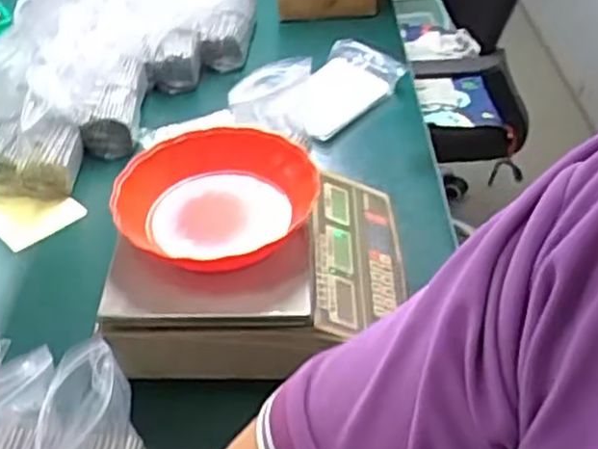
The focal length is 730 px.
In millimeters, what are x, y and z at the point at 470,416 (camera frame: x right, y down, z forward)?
(61, 69, 276)

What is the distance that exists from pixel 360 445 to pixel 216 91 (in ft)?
3.191

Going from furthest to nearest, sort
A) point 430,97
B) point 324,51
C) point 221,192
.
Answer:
point 430,97
point 324,51
point 221,192

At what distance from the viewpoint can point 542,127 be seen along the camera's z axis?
1.531 meters

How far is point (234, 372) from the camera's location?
0.732 m

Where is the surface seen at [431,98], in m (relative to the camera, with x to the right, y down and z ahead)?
(0.264, -0.255, 1.504)

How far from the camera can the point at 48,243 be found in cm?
95.6

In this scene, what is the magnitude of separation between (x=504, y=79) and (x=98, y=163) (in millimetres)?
784

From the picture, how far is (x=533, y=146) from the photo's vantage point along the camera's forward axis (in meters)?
1.547

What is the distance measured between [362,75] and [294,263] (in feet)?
1.619

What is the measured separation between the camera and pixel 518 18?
1.317 meters

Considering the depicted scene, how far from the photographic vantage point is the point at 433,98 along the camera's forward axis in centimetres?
150.5

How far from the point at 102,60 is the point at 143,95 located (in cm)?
14.6

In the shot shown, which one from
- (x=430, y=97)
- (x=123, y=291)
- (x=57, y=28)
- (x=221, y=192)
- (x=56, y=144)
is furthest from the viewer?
(x=430, y=97)

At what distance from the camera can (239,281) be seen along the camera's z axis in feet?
2.296

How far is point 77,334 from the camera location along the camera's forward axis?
104.1 cm

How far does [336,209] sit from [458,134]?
0.704 m

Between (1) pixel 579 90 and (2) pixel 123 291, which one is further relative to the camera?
(1) pixel 579 90

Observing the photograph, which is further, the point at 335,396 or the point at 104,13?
the point at 104,13

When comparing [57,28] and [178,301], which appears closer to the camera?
[178,301]

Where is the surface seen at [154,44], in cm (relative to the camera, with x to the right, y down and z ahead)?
(-23.5, -29.2, 115.7)

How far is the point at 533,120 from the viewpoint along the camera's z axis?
1.510 metres

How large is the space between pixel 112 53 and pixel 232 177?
35.6cm
